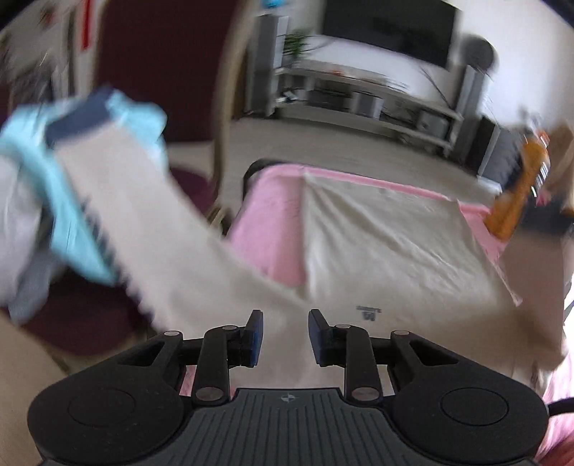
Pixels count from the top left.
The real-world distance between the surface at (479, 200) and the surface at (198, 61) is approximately 2.0 meters.
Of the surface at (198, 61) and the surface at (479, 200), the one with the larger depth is the surface at (479, 200).
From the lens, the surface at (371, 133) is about 2.2 meters away.
